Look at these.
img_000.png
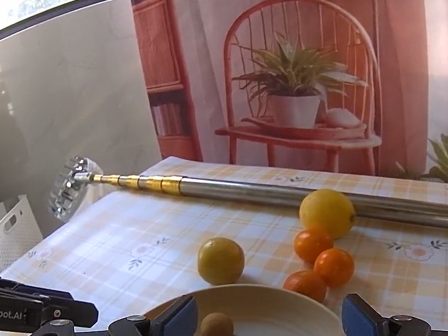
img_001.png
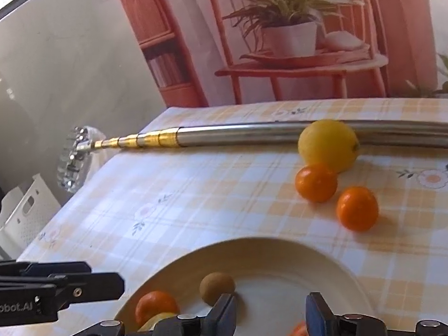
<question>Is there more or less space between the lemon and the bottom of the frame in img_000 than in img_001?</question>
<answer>less</answer>
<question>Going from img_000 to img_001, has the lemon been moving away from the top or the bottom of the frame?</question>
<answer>the bottom</answer>
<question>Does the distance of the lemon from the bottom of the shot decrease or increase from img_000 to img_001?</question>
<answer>increase</answer>
